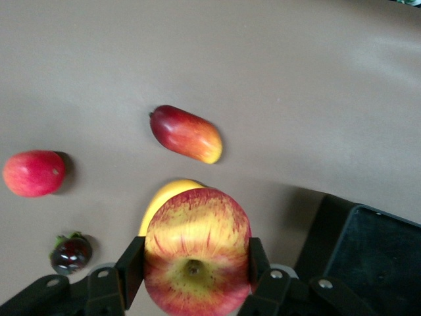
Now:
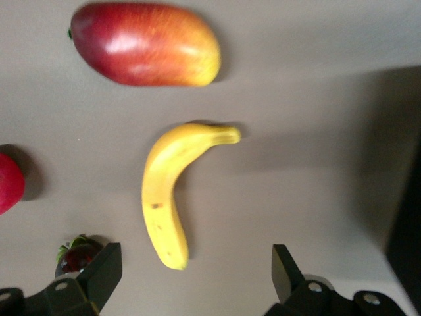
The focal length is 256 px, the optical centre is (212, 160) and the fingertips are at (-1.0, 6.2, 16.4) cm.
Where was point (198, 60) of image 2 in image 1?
[210, 150]
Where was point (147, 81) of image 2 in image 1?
[181, 151]
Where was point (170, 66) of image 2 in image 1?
[196, 148]
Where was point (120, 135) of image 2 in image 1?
[144, 172]
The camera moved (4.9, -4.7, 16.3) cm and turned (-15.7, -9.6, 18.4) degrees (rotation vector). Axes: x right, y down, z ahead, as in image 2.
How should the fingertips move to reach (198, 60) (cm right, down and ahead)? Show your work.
Match in image 1: (210, 150)
Lens distortion: small
Corrected for the turn = (210, 150) rotated by (15.7, 9.6, -18.4) degrees = (239, 72)
Parallax in x = 239 - 198 = 41 px
Pixels from centre = 239 - 212 = 27 px
Depth = (focal length * move right - pixels from centre * move ahead) / parallax = (256 * 4.9 - 27 * 16.3) / 41 = (1254.4 - 440.1) / 41 = 814.3 / 41 = 19.9 cm
Right of the camera = (x - centre x) * depth / focal length = (198 - 212) * 19.9 / 256 = -1.1 cm
Down from the camera = (y - centre y) * depth / focal length = (60 - 160) * 19.9 / 256 = -7.8 cm
From the fingertips = (right, down, depth) - fingertips = (-1.1, -7.8, 19.9) - (-1.0, 6.2, 16.4) = (-0.1, -14.0, 3.5) cm
Between the fingers? no
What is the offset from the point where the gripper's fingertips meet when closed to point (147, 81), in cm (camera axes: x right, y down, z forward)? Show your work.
Match in image 1: (181, 151)
Lens distortion: small
Corrected for the turn = (181, 151) rotated by (15.7, 9.6, -18.4) degrees = (210, 84)
Parallax in x = 210 - 147 = 63 px
Pixels from centre = 210 - 212 = -2 px
Depth = (focal length * move right - pixels from centre * move ahead) / parallax = (256 * 4.9 - (-2) * 16.3) / 63 = (1254.4 - (-32.6)) / 63 = 1287 / 63 = 20.4 cm
Right of the camera = (x - centre x) * depth / focal length = (147 - 212) * 20.4 / 256 = -5.2 cm
Down from the camera = (y - centre y) * depth / focal length = (81 - 160) * 20.4 / 256 = -6.3 cm
From the fingertips = (right, down, depth) - fingertips = (-5.2, -6.3, 20.4) - (-1.0, 6.2, 16.4) = (-4.2, -12.5, 4.0) cm
Between the fingers? no
